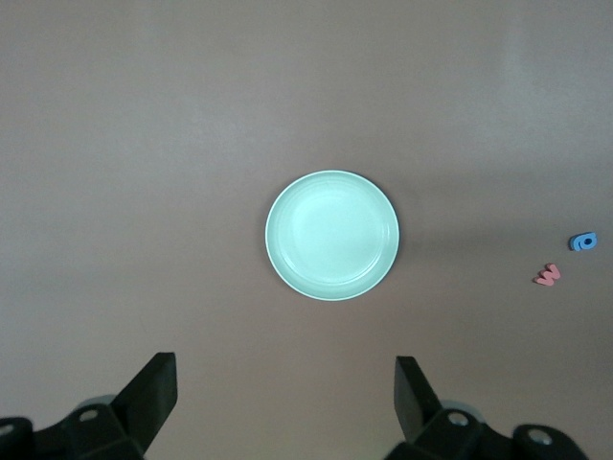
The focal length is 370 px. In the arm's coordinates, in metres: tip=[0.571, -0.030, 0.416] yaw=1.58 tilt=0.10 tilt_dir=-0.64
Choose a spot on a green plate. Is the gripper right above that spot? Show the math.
Green plate: at (332, 235)
Where the gripper would land: (318, 229)
Gap right in the picture: about 0.022 m
Gap up in the picture: about -0.009 m
Picture right, in the arm's axes = (cos(yaw), sin(yaw)) = (cos(1.58), sin(1.58)) = (-0.009, 1.000)
Picture up, in the arm's axes = (-sin(yaw), cos(yaw)) = (-1.000, -0.009)
Move = gap right * picture right + gap up * picture up = 0.022 * (-0.009, 1.000) + (-0.009) * (-1.000, -0.009) = (0.009, 0.022) m
New position = tip + move = (0.571, -0.030) + (0.009, 0.022) = (0.580, -0.008) m
Length of the move = sqrt(0.009^2 + 0.022^2) = 0.024 m
Lined up (within 0.02 m)? 0.024 >= 0.02, so no
